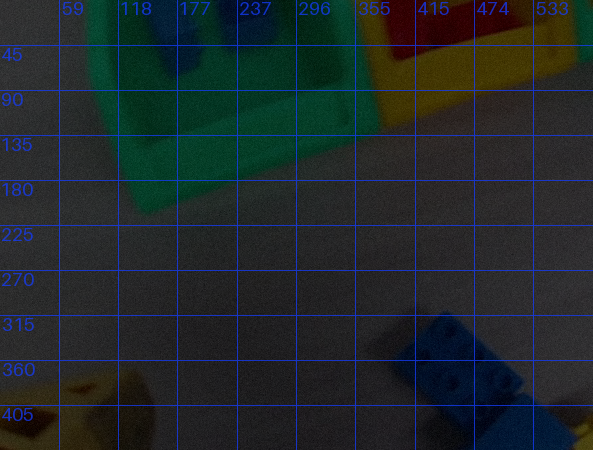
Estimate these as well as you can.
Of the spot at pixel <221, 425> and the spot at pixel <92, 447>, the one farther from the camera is the spot at pixel <221, 425>.
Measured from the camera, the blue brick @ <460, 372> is 8.5 inches away.
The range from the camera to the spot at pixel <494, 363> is 8.5 inches.
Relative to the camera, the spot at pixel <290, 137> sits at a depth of 9.8 inches.
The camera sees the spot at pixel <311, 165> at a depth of 11.1 inches.
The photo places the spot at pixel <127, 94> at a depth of 9.7 inches.
